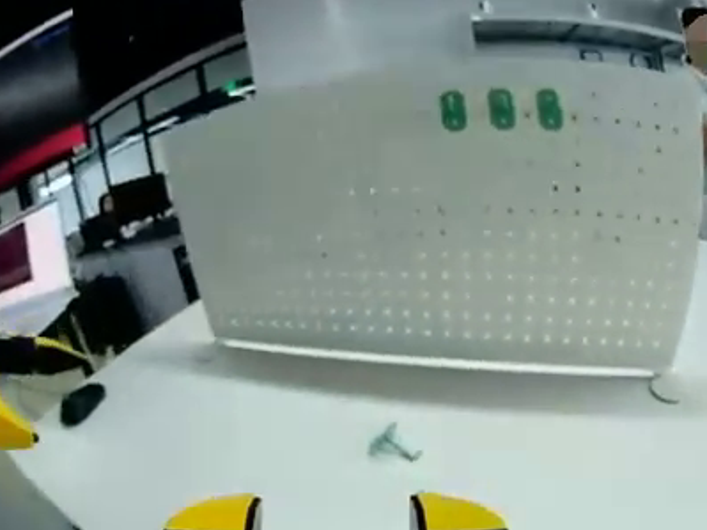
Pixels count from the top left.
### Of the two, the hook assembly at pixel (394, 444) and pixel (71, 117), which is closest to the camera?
hook assembly at pixel (394, 444)

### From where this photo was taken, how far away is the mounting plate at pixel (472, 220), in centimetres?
40.0

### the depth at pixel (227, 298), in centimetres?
56.7

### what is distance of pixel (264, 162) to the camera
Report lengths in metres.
0.463

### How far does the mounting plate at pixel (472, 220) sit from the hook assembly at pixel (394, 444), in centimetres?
25.1

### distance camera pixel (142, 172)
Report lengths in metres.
4.273

